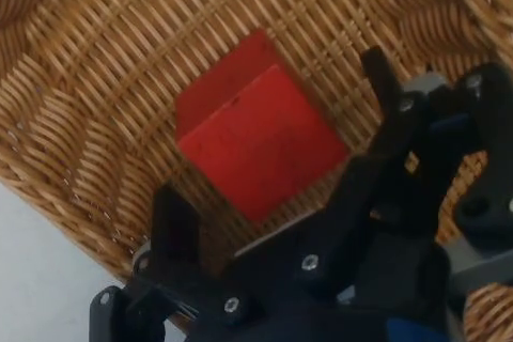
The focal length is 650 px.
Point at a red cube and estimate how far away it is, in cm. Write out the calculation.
Location: (250, 130)
Edges: (199, 168), (304, 92)
Size in the image = √((304 - 199)² + (168 - 92)²) = 130 px
Physical size ≈ 4.9 cm
Distance = focal length × physical size / size in the image = 650 × 4.9 / 130 = 24.5 cm
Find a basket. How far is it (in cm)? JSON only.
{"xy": [48, 64], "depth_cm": 28.8}
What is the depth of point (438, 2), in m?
0.256
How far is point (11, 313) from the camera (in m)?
0.379
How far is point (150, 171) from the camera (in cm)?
31.3
